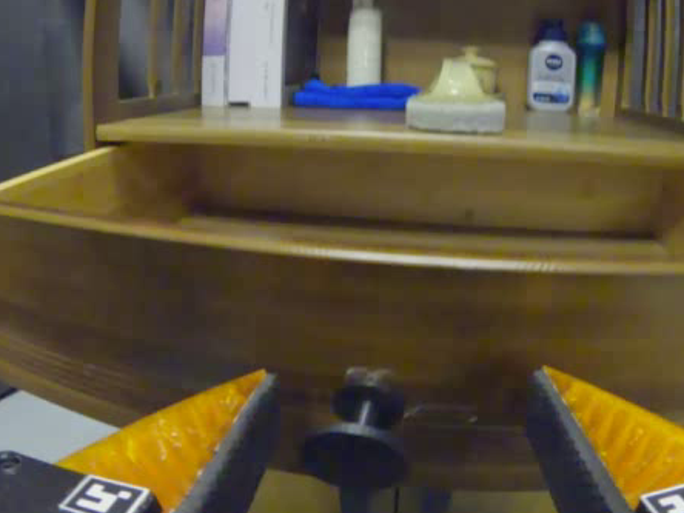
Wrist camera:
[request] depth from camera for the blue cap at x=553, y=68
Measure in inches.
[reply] approx. 22 inches
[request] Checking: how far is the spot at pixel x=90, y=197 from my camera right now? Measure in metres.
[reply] approx. 0.33 metres
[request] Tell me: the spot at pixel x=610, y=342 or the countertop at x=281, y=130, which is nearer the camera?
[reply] the spot at pixel x=610, y=342
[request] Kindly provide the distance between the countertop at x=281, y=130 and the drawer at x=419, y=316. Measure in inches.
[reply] approx. 10 inches
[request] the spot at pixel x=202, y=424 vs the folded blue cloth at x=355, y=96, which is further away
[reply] the folded blue cloth at x=355, y=96
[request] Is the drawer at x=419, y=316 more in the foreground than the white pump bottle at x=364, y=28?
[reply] yes
